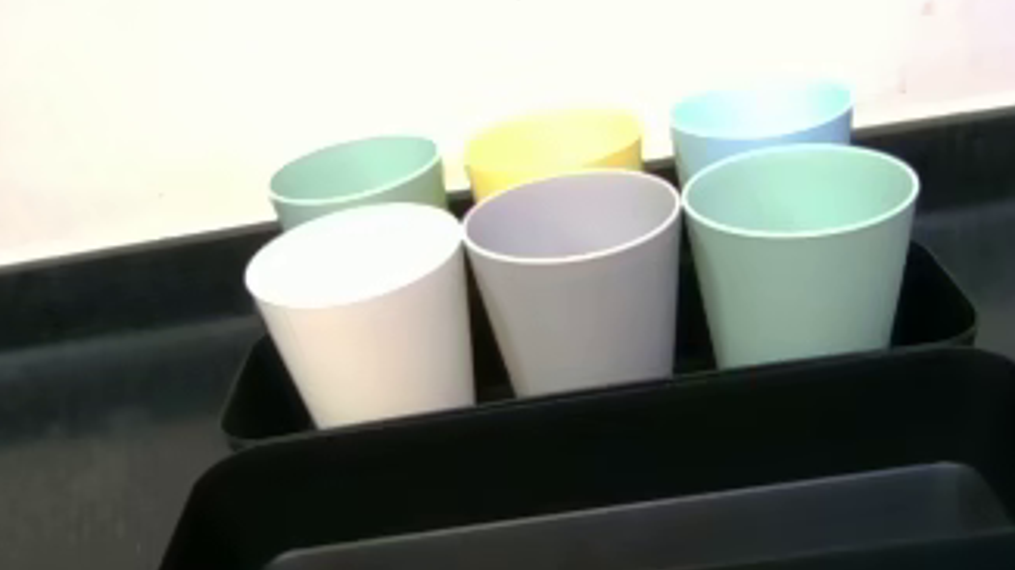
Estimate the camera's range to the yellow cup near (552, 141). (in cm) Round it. 42cm
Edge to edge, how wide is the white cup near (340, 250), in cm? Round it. 7cm
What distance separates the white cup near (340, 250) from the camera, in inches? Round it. 14in
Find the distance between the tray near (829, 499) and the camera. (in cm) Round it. 33cm
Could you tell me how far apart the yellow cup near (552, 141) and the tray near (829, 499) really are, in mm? 188mm
